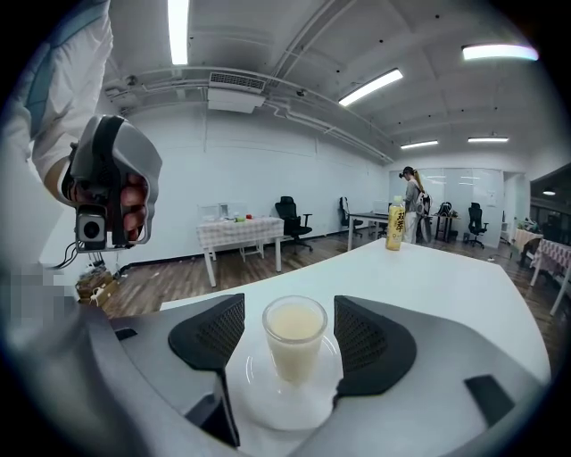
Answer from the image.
distance camera to the spot at pixel 177,218 ... 1.9 meters
the spot at pixel 206,210 distance from lens ... 1.8 meters
the spot at pixel 352,140 depth from viewpoint ... 2.8 meters
less depth (the spot at pixel 203,123 vs the spot at pixel 324,148) ... The spot at pixel 203,123
